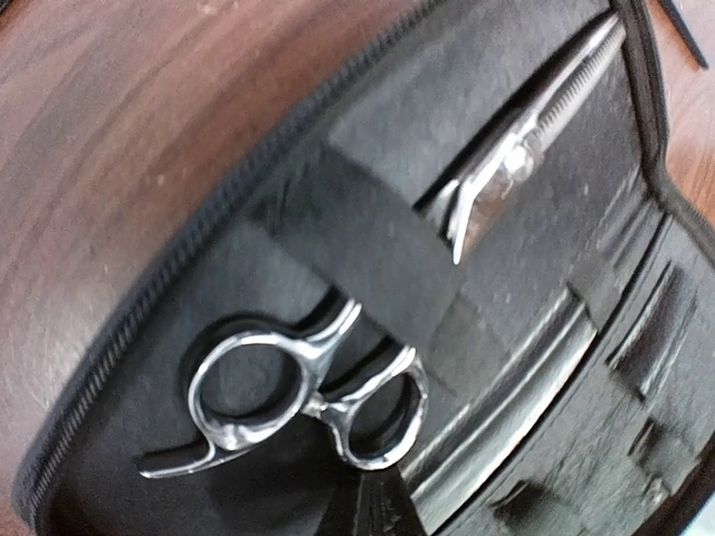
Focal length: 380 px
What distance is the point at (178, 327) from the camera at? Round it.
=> Approx. 0.06 metres
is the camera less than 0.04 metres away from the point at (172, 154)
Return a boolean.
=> False
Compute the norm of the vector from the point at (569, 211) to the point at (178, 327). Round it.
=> Approx. 0.10 metres
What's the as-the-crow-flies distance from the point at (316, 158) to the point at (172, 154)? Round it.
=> Approx. 0.05 metres
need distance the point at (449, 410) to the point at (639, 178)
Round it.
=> Approx. 0.11 metres
